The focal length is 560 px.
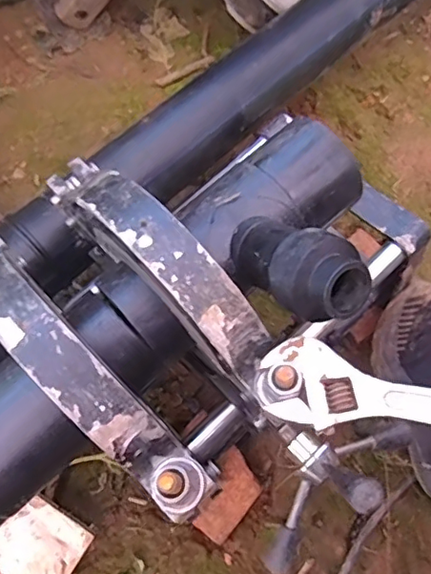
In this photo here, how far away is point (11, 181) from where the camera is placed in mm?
728

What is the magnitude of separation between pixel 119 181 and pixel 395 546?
54.3 cm

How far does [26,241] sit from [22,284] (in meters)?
0.20

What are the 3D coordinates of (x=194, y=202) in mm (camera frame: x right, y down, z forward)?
(-16, -67, 443)

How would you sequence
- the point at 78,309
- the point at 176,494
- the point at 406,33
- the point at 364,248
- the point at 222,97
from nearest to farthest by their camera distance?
the point at 176,494
the point at 78,309
the point at 222,97
the point at 364,248
the point at 406,33

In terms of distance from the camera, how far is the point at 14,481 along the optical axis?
0.39 m

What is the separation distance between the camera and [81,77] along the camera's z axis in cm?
77.8

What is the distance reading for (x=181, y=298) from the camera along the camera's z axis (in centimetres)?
35.0

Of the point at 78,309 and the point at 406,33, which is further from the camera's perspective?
the point at 406,33

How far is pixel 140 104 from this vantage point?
0.77m

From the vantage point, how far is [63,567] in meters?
0.57

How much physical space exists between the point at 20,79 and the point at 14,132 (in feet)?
0.27

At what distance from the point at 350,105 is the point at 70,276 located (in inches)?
19.25

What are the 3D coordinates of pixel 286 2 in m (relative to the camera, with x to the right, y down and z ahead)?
(0.092, -0.366, 0.729)

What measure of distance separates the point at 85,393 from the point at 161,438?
6.3 cm

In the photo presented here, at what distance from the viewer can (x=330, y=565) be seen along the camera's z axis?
2.050 ft

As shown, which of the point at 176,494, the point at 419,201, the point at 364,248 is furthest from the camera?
the point at 419,201

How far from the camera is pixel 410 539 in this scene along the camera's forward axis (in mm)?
658

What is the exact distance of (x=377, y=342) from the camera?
64.5 centimetres

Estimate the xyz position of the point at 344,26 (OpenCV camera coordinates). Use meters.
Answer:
(0.158, -0.319, 0.691)

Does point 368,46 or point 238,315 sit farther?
point 368,46

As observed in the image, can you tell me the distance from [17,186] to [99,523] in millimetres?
431

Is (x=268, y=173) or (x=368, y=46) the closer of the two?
(x=268, y=173)
